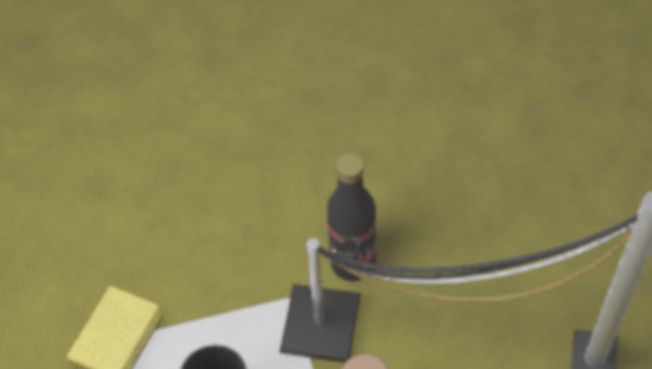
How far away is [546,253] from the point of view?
124.5 centimetres

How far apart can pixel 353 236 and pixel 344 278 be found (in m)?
0.114

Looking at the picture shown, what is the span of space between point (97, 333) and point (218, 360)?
0.548 feet

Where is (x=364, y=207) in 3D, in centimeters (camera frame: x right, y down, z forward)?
(4.6, 2.7, 140.6)

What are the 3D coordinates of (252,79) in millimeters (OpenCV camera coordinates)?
(-104, -150, 1715)

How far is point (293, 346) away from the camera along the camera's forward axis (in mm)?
1469

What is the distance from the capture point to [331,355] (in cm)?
146.0

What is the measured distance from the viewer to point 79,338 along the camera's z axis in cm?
146.2

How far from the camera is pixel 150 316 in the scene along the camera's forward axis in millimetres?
1475

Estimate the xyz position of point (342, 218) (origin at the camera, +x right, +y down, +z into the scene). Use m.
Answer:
(0.020, 0.040, 1.411)

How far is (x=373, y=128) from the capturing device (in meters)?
1.662

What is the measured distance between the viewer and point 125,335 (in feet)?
4.798

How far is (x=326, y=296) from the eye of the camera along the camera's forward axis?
1504 millimetres

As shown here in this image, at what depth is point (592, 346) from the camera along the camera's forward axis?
139.9 centimetres
